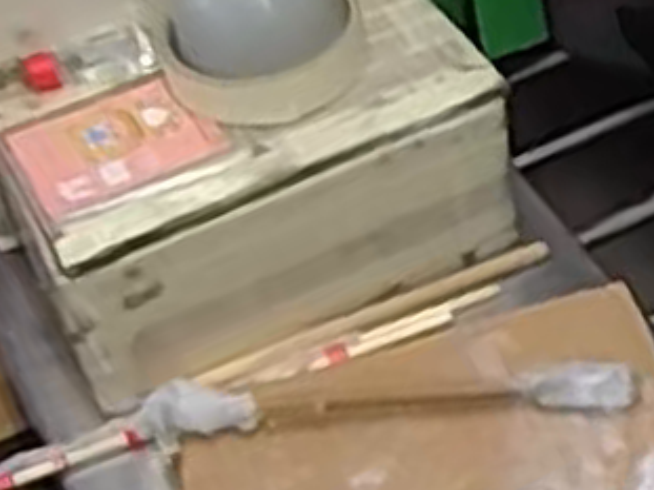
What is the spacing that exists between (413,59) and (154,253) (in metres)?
0.137

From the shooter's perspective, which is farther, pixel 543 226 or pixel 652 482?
pixel 543 226

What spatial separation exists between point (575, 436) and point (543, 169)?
9.05 inches

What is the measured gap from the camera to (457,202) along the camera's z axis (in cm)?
65.7

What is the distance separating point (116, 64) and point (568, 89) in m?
0.273

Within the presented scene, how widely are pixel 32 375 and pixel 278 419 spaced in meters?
0.166

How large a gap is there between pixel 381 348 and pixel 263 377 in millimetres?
49

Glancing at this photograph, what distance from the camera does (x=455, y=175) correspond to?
25.42 inches

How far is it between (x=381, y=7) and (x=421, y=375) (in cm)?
16.8

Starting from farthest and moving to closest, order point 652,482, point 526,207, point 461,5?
point 461,5
point 526,207
point 652,482

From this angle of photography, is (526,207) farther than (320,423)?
Yes

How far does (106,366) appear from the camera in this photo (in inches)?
24.68

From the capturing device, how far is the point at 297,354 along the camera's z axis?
0.648 meters

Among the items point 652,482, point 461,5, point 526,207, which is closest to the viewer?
point 652,482

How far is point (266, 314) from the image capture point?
64.7 cm

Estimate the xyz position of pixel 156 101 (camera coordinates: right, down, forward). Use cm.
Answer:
(-6.9, -5.9, 64.3)

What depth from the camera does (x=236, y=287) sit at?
0.624m

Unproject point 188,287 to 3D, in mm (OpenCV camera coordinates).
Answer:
(-53, 16, 616)

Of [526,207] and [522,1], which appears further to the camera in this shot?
[522,1]

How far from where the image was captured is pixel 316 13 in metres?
0.620

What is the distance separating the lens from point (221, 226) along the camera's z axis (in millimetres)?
605

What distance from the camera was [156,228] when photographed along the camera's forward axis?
0.601 m

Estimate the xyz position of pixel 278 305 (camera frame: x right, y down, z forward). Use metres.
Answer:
(-0.019, 0.025, 0.646)
